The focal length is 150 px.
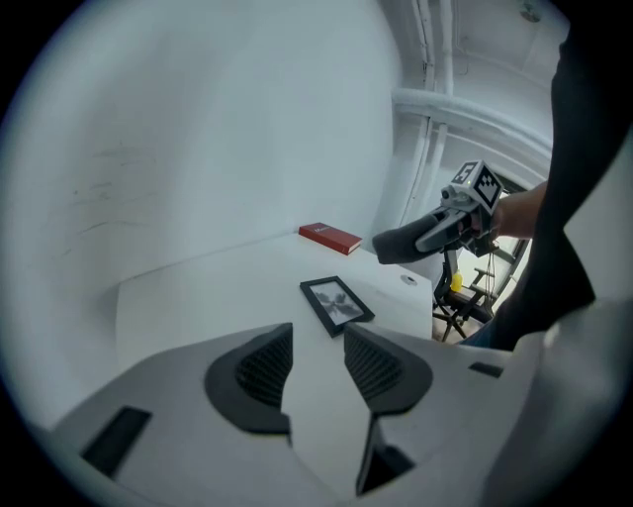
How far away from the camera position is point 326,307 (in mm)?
313

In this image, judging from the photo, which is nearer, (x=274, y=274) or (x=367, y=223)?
(x=274, y=274)

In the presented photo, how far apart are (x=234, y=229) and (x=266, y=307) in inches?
11.89

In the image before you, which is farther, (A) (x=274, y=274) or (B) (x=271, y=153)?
(B) (x=271, y=153)

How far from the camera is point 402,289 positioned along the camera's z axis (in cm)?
43.4

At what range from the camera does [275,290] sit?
1.108ft

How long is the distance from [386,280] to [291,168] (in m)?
0.54

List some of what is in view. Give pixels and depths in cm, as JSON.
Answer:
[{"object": "cloth", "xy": [407, 240], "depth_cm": 23.3}]

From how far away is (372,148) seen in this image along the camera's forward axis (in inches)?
38.85

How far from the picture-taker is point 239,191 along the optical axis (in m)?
0.41

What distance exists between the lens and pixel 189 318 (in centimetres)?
21.5

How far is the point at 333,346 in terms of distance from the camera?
0.24 m

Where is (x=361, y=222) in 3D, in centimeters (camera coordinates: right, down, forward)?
(42.1, -29.6, 139.7)

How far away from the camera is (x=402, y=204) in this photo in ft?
4.81

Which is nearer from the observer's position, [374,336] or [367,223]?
[374,336]

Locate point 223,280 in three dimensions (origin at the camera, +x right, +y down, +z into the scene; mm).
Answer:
(-232, 69, 325)

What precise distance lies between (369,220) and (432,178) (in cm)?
80.7

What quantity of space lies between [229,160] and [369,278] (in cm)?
55.1
